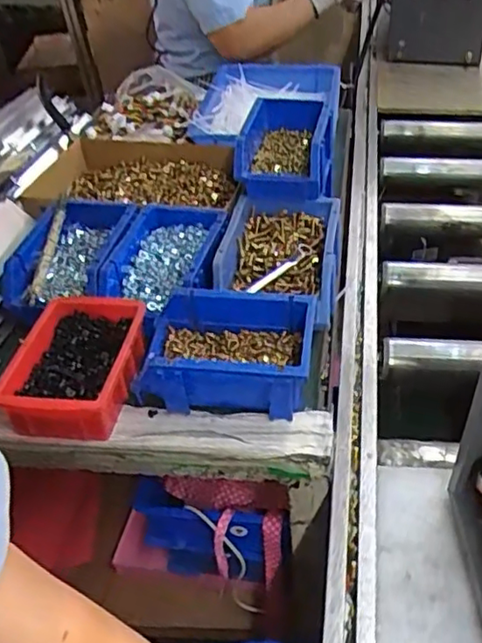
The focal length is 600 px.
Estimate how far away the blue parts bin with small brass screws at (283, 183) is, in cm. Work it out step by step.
Edges: (282, 99), (282, 199)
Real span ≈ 12.5 cm
Span in pixels = 199 − 99 = 100 px
Depth = focal length × real span / span in pixels = 600 × 12.5 / 100 = 75.0 cm
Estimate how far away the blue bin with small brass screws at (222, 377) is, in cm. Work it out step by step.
Edges: (144, 359), (311, 358)
Real span ≈ 15.9 cm
Span in pixels = √((311 − 144)² + (359 − 358)²) = 167 px
Depth = focal length × real span / span in pixels = 600 × 15.9 / 167 = 57.1 cm
